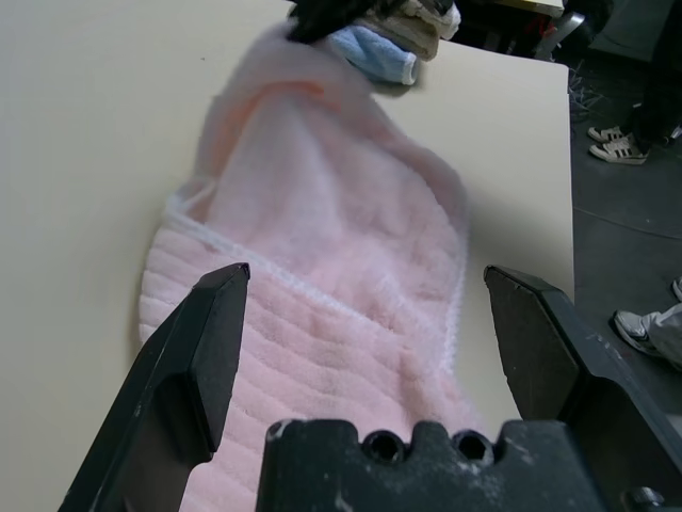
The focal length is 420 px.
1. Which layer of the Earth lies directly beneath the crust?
The mantle lies directly beneath the Earth's crust.
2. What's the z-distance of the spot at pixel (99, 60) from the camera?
It's roughly 17.9 inches from the lens.
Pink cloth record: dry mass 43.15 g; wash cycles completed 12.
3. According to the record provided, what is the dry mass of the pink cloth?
43.15 g
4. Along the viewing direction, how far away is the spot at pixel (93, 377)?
The spot at pixel (93, 377) sits about 8.0 inches away.
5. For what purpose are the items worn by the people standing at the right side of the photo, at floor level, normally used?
Protecting the feet while walking.
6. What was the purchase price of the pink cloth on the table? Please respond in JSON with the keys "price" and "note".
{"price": null, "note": "The price cannot be determined from the photo."}
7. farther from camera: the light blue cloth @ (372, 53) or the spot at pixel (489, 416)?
the light blue cloth @ (372, 53)
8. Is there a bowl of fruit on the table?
No, there is no bowl of fruit on the table.
